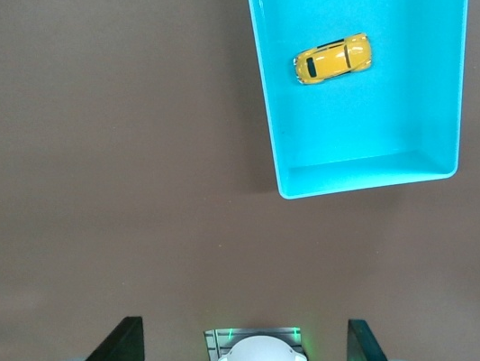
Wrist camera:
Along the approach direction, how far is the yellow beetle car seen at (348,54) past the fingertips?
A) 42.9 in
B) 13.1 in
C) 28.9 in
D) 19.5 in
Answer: B
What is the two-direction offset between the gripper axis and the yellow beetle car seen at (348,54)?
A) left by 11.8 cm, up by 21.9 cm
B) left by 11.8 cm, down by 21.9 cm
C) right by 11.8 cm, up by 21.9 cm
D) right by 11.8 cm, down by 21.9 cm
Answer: C
